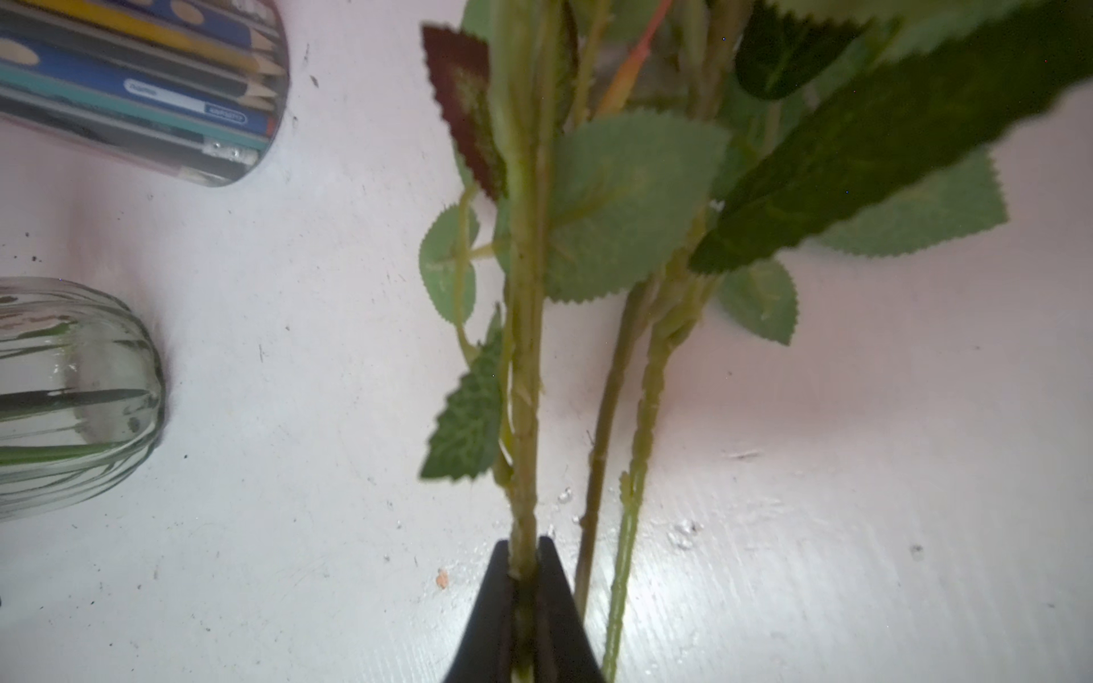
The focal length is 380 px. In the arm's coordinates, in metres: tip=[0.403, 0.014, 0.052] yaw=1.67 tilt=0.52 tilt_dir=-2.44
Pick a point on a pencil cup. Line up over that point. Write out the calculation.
Pencil cup: pixel (157, 81)
Spot straight below the gripper: (567, 490)
Gap right in the image ≈ -0.131 m
Gap up in the image ≈ 0.130 m
Image right, in the arm's axes = (cos(yaw), sin(yaw)) = (cos(1.67), sin(1.67)) = (-0.099, 0.995)
Image up, in the arm's axes = (-sin(yaw), cos(yaw)) = (-0.995, -0.099)
Move = gap right × image right + gap up × image up = -0.131 × (-0.099, 0.995) + 0.130 × (-0.995, -0.099) = (-0.116, -0.143) m
New position = tip + move = (0.403, 0.014) + (-0.116, -0.143) = (0.287, -0.129) m
Distance to move = √((-0.116)² + (-0.143)²) = 0.184 m
Lined up to begin with (within 0.02 m)? 0.184 ≥ 0.02, so no
